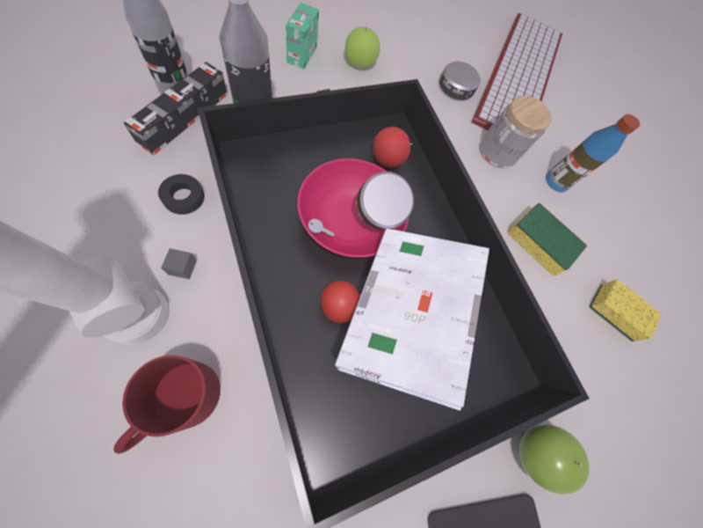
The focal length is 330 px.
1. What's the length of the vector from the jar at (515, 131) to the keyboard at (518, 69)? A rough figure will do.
305mm
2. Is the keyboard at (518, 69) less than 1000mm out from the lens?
yes
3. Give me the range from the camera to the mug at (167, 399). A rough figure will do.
436mm
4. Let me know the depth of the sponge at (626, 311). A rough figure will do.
560mm
